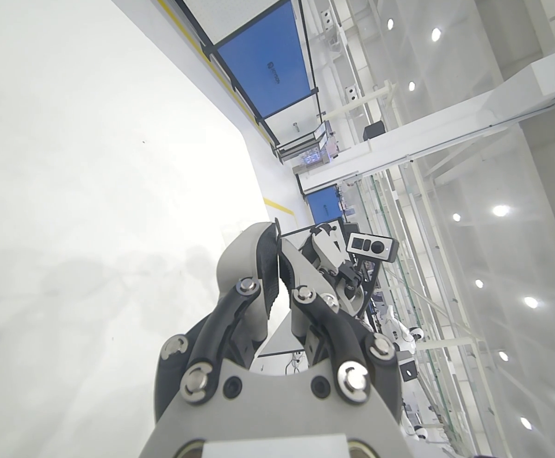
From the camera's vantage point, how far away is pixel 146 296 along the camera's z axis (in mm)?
218

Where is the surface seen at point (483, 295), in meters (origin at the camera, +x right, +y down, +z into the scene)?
(3.732, 1.203, 3.680)

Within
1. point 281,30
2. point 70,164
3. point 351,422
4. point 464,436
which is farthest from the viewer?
point 464,436

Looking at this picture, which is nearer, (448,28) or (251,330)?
(251,330)

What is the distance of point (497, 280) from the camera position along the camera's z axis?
10.928 ft

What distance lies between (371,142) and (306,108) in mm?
1414

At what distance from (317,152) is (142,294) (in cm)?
397.8

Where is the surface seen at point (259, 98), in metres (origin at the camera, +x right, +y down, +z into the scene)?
(-0.208, -1.500, 2.483)

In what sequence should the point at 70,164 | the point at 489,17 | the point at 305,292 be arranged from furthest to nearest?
1. the point at 489,17
2. the point at 70,164
3. the point at 305,292

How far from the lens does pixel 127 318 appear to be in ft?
0.633

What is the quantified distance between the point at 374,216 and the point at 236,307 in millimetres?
5436

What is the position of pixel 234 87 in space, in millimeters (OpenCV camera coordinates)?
(-448, -1482, 2263)

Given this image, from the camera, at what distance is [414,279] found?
4.833m

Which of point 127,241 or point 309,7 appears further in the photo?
point 309,7

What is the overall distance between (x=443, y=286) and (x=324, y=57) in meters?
5.542

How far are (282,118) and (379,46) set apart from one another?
3596 mm

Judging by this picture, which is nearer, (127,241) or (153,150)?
(127,241)

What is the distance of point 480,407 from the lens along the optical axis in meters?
3.896

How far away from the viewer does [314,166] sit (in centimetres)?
405.1

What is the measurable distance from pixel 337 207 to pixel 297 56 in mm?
2659

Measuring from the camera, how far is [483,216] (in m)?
3.363

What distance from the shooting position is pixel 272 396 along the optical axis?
2.31 inches

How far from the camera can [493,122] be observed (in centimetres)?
276.7
